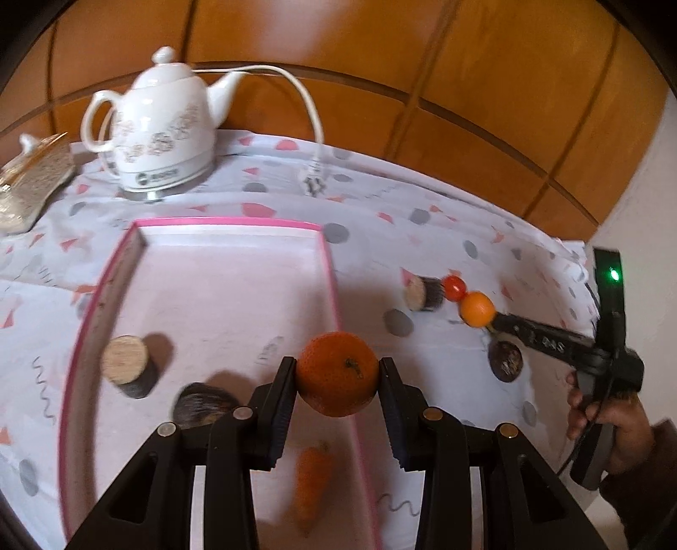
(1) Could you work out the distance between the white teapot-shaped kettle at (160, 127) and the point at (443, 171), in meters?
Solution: 0.463 meters
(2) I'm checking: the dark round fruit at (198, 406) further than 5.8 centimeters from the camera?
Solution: yes
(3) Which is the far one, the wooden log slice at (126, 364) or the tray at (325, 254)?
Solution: the tray
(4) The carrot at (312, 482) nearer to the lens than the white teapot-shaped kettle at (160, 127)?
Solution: yes
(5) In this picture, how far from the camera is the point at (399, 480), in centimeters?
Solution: 13.9 centimeters
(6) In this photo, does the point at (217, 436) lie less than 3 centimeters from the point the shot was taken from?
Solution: no
